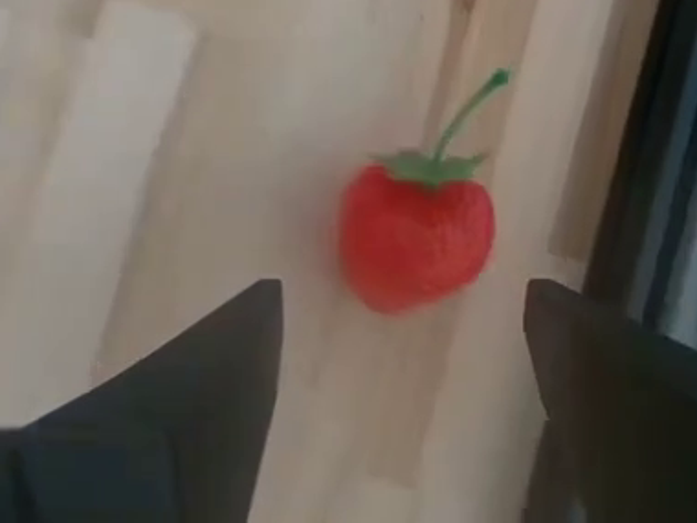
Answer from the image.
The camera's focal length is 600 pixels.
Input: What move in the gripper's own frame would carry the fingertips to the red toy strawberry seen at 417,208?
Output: 0.3 cm right; 0.5 cm up; 3.1 cm forward
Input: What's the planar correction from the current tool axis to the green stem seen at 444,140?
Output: 1.3 cm right; 1.3 cm up
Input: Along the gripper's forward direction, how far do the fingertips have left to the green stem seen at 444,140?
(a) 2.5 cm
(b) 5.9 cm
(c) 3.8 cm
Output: b
